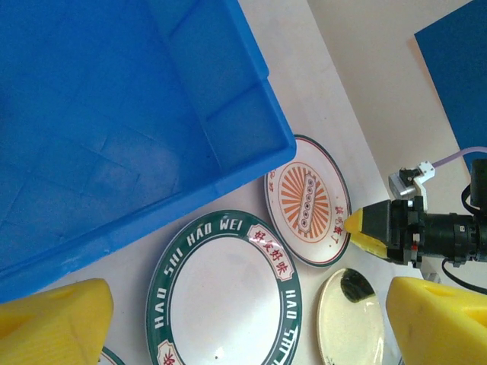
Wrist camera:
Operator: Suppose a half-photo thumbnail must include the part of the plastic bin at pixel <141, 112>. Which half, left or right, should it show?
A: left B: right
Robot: A
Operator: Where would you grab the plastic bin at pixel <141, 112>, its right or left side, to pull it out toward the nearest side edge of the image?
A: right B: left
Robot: B
